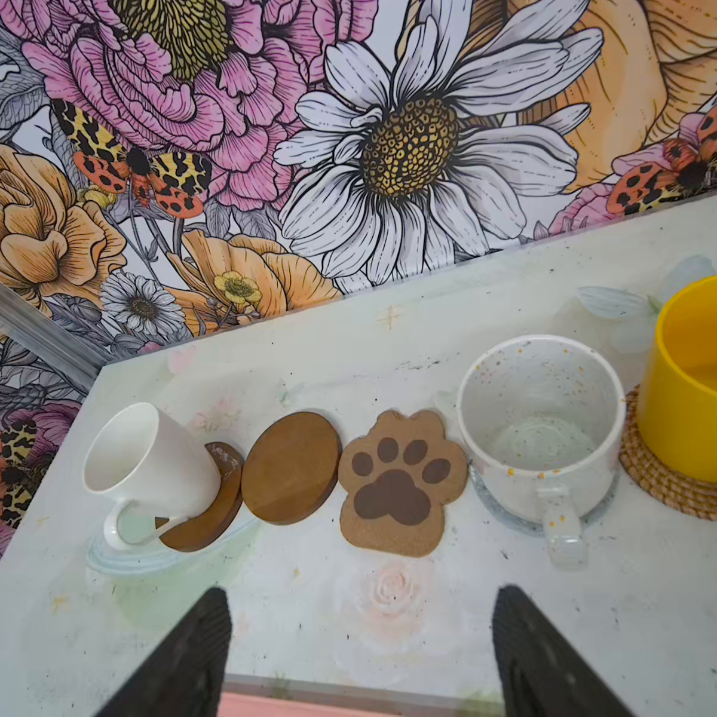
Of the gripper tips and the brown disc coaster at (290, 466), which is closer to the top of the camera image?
The brown disc coaster at (290, 466).
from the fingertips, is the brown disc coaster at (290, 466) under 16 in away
Yep.
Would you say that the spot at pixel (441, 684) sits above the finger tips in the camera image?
Nope.
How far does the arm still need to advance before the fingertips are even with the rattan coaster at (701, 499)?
13 cm.
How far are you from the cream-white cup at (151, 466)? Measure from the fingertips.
29 cm.
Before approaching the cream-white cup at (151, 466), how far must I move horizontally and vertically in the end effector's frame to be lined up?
17 cm to the left; 12 cm down.
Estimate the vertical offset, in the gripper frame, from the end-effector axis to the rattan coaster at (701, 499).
9 cm down.
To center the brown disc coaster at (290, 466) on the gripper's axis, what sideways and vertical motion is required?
6 cm to the left; 16 cm down.
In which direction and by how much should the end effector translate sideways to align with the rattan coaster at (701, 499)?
22 cm to the right.
